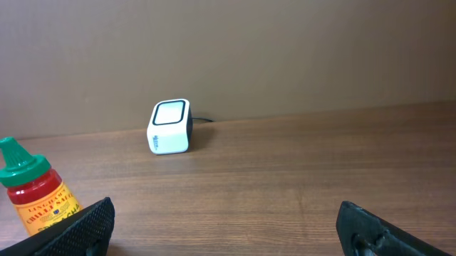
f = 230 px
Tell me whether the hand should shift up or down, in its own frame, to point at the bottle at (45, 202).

down

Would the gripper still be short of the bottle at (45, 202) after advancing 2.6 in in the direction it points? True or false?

true

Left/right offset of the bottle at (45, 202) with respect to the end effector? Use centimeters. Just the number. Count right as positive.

-18.5

